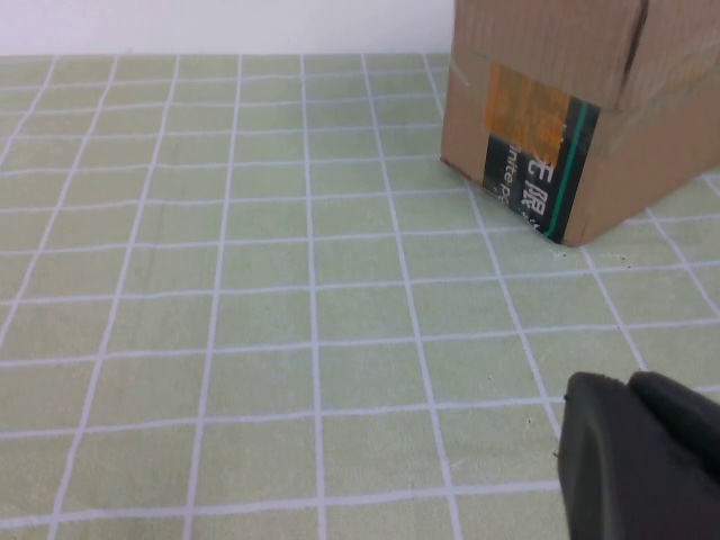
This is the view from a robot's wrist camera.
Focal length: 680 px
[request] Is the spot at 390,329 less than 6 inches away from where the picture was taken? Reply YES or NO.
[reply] NO
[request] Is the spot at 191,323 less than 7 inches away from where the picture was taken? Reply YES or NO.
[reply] NO
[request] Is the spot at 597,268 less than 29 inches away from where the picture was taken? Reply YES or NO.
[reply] YES
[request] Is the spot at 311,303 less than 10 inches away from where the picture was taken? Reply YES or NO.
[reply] NO
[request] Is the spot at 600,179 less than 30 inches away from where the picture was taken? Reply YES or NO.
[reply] YES
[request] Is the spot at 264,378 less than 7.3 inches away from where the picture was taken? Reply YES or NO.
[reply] NO
